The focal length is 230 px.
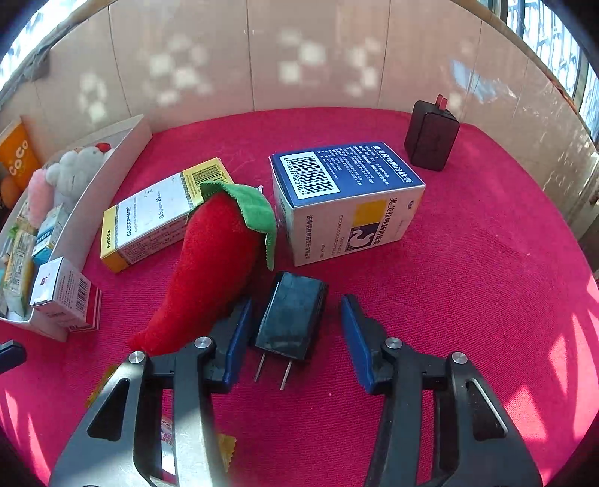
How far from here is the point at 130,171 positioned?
0.220m

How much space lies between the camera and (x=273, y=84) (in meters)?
0.269

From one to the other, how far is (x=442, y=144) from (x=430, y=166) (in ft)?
0.098

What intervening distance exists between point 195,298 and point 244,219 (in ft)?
0.142

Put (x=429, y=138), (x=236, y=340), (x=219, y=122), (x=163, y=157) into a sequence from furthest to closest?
(x=219, y=122) > (x=163, y=157) > (x=429, y=138) > (x=236, y=340)

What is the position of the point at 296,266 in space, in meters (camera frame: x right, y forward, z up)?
(0.000, 0.143, -0.013)

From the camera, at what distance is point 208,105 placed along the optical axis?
27.6 centimetres

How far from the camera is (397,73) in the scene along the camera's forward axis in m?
0.263

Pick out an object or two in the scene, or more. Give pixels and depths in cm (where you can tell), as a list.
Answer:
- red plush chili (213, 269): 10.1 cm
- blue-and-white box (344, 198): 10.6 cm
- tray (93, 195)
- yellow-and-white box (160, 213): 14.2 cm
- flat black charger (290, 314): 10.7 cm
- small white box (67, 296)

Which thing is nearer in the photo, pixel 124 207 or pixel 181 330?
pixel 181 330

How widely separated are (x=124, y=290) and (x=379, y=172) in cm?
18.6

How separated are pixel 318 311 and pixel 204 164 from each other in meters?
0.149

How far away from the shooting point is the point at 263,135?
0.247 m

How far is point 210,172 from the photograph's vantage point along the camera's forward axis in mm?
167

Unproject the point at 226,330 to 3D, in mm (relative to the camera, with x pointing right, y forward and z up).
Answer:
(-28, 86, -35)

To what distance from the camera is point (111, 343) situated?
0.347ft

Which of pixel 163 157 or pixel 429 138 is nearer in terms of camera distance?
pixel 429 138

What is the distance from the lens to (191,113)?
278 mm
